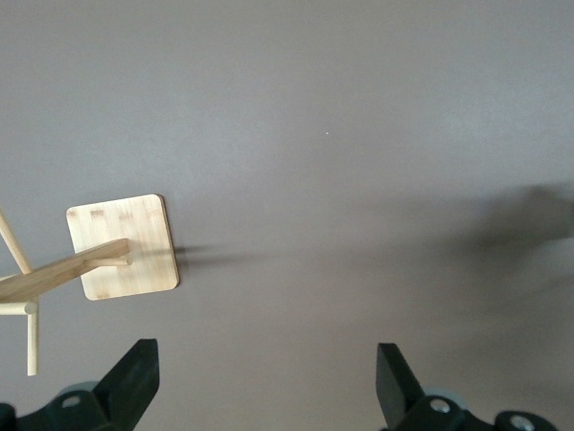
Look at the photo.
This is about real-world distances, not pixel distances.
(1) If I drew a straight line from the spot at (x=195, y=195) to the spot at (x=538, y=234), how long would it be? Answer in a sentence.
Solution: The vector from the spot at (x=195, y=195) to the spot at (x=538, y=234) has a length of 0.56 m.
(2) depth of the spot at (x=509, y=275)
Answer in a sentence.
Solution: The image puts the spot at (x=509, y=275) at a depth of 0.60 m.
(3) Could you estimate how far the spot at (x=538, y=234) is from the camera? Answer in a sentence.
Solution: From where the picture was taken, the spot at (x=538, y=234) is about 0.59 m away.
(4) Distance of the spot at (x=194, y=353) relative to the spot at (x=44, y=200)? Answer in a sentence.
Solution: The actual distance between the spot at (x=44, y=200) and the spot at (x=194, y=353) is close to 0.36 m.
